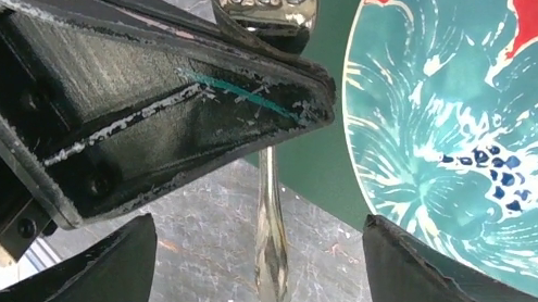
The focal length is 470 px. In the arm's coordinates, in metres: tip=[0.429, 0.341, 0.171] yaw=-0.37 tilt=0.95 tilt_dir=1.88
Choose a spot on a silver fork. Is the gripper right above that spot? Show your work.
Silver fork: pixel (277, 17)
Spot straight below the gripper: (435, 162)
Gap right in the picture ≈ 0.001 m
Gap up in the picture ≈ 0.064 m
Picture right, in the arm's axes = (cos(yaw), sin(yaw)) = (cos(-0.37), sin(-0.37)) = (0.932, -0.362)
Picture up, in the arm's axes = (-sin(yaw), cos(yaw)) = (0.362, 0.932)
Move = gap right × picture right + gap up × picture up = 0.001 × (0.932, -0.362) + 0.064 × (0.362, 0.932) = (0.024, 0.059) m
New position = tip + move = (0.429, 0.341) + (0.024, 0.059) = (0.453, 0.400) m
Distance to move = √(0.024² + 0.059²) = 0.064 m
Lined up (within 0.02 m)? 0.064 ≥ 0.02, so no
